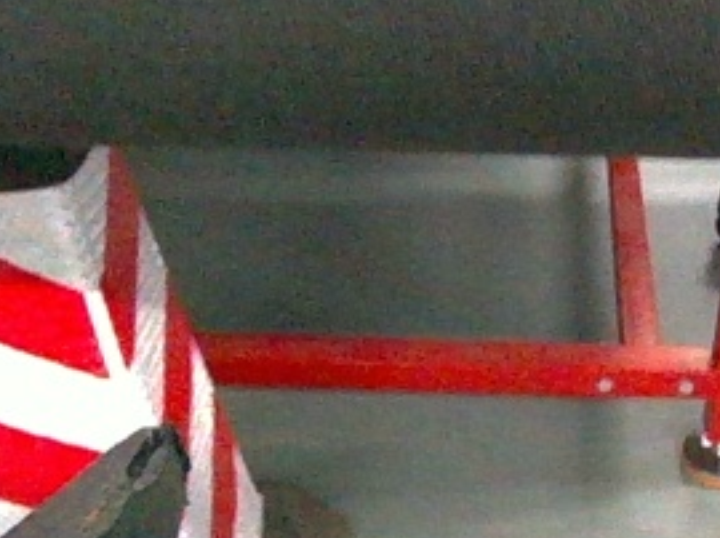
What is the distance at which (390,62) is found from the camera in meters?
0.283

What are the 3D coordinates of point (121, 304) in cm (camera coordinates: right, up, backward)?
(-14.5, -2.1, -68.6)

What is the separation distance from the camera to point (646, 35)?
26.8 cm

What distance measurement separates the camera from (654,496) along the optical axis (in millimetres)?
981

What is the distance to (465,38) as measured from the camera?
0.276 metres

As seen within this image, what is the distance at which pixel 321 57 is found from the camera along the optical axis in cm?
28.5

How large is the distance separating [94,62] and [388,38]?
0.265 ft

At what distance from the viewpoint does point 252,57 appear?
28.9 cm

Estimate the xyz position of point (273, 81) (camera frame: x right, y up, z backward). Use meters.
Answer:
(-0.023, 0.051, -0.292)

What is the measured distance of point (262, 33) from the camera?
28.5 cm

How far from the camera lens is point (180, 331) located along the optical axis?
77.9 cm

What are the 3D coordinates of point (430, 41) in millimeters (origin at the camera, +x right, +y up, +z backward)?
(19, 60, -278)

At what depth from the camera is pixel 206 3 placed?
285 millimetres
